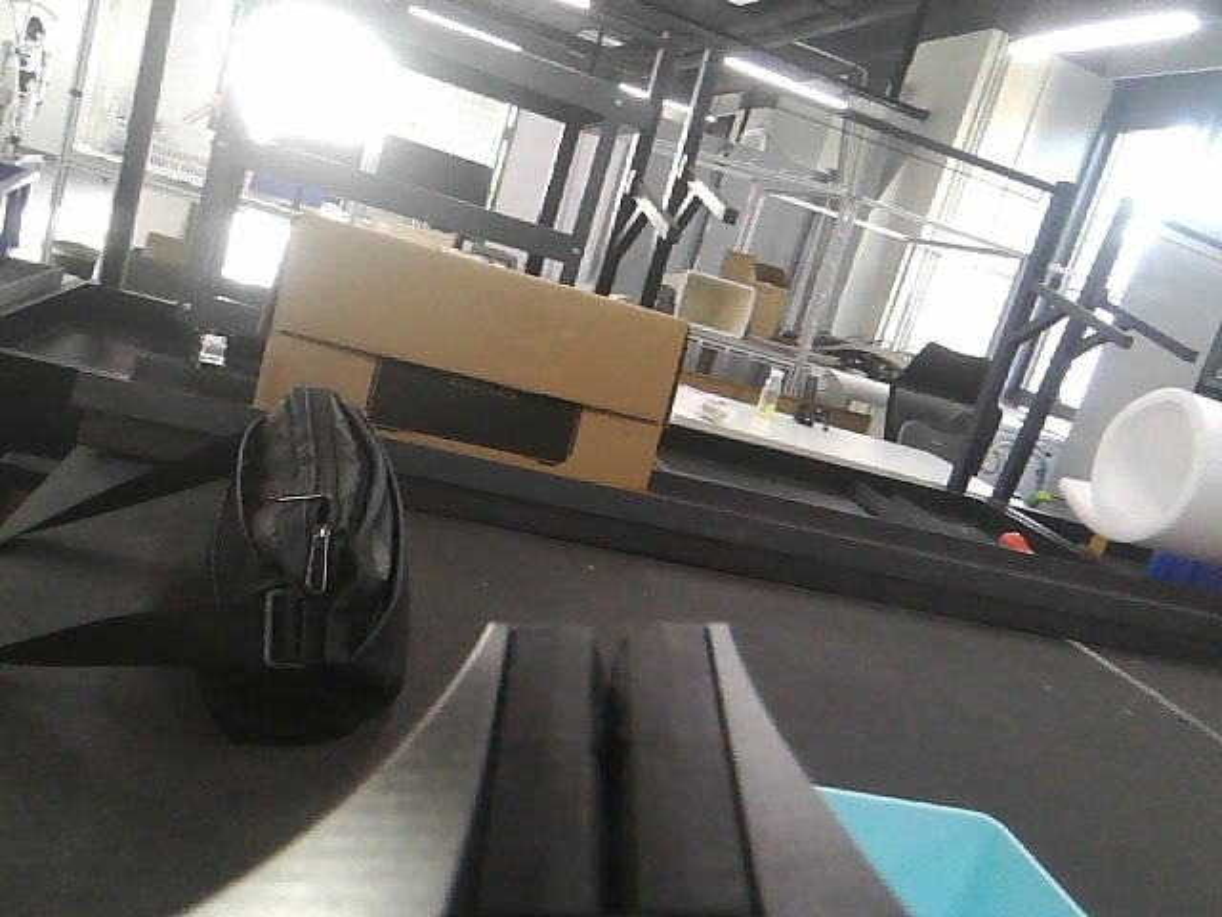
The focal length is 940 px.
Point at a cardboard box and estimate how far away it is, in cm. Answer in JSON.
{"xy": [468, 352], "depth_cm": 111.4}
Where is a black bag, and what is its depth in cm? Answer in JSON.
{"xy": [308, 562], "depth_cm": 58.3}
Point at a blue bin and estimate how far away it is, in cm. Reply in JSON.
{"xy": [936, 862], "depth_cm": 56.5}
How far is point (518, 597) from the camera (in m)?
0.936
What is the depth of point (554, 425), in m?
1.165
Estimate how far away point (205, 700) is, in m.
0.613
